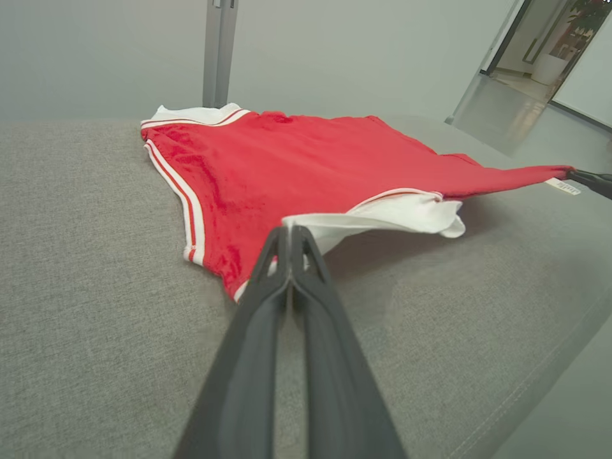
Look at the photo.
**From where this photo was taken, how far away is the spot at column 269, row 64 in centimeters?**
76.8

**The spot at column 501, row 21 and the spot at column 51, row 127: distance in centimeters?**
134.9

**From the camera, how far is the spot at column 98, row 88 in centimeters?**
59.2

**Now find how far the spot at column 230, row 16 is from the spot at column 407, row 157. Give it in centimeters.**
50.7

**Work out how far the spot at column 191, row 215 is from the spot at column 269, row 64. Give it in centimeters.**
64.2

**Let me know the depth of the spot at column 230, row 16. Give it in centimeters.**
64.6

